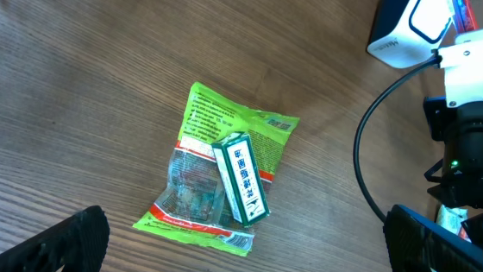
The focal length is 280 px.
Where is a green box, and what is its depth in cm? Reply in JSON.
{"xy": [233, 150], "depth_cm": 28.4}
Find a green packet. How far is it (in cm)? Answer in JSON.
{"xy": [189, 216], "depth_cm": 28.2}
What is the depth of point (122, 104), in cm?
28.5
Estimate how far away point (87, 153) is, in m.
0.27
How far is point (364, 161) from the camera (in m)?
0.43
